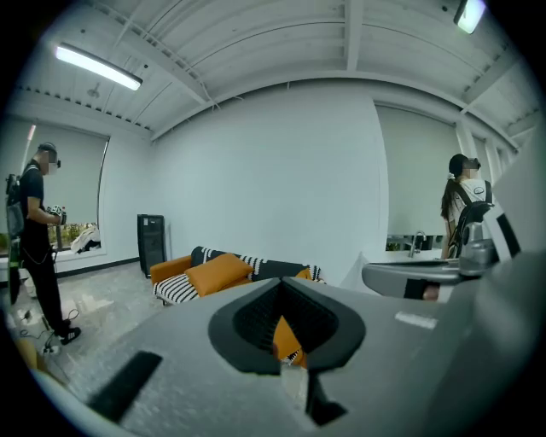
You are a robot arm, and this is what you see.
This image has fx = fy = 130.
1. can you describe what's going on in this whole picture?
it's a wide fisheye view of a white room with a ribbed ceiling, seen past a grey surface and a dark gripper-like part up close. a person in dark clothes and a cap stands on the left holding something, and another person with a backpack is on the right. between them, against the back wall, there's an orange couch with black and white striped fabric.
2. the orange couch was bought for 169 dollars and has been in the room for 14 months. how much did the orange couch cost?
the orange couch cost 169 dollars.
3. For point (278,154) and point (386,233), whose distance to the camera is larger?
Point (278,154) is more distant.
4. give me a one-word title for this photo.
workspace
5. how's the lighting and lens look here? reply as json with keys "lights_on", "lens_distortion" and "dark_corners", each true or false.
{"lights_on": true, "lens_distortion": true, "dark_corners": true}
6. Determine whether point (221,125) is positioned farther from the camera than the point at (221,274).
yep
